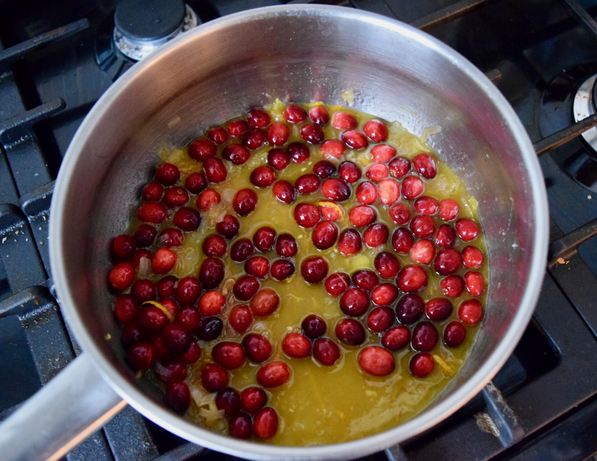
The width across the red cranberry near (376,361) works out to 1.2 cm.
